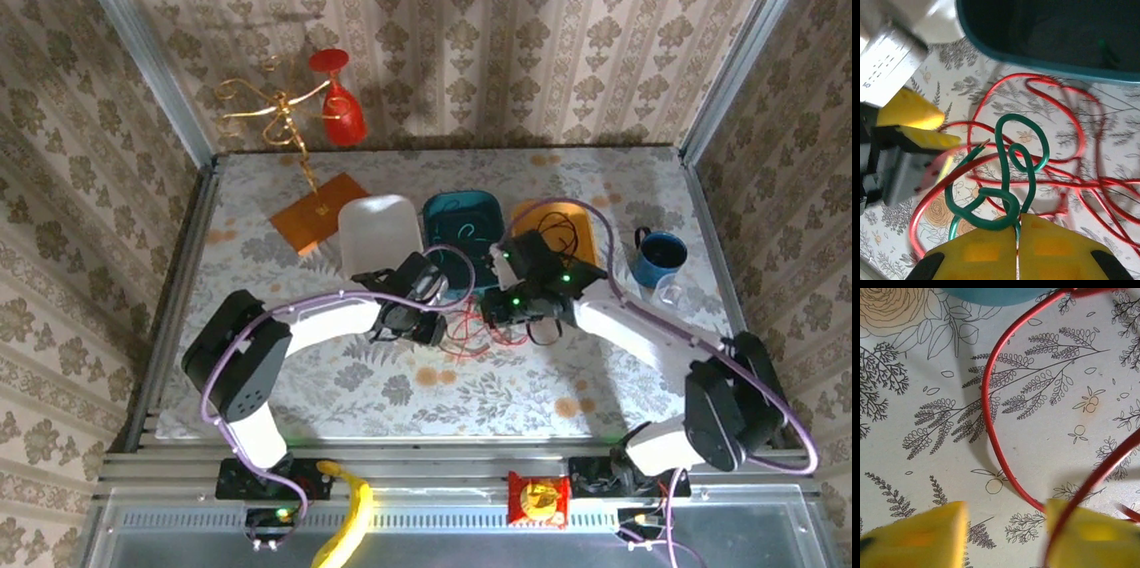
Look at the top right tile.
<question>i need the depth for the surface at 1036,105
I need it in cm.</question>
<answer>approx. 19.6 centimeters</answer>
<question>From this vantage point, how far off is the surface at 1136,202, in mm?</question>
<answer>approx. 163 millimeters</answer>
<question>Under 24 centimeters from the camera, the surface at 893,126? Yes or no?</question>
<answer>yes</answer>
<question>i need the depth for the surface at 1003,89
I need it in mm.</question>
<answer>approx. 209 millimeters</answer>
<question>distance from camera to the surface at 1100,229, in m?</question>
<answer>approx. 0.174 meters</answer>
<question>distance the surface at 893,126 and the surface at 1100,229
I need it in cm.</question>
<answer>approx. 16.9 centimeters</answer>
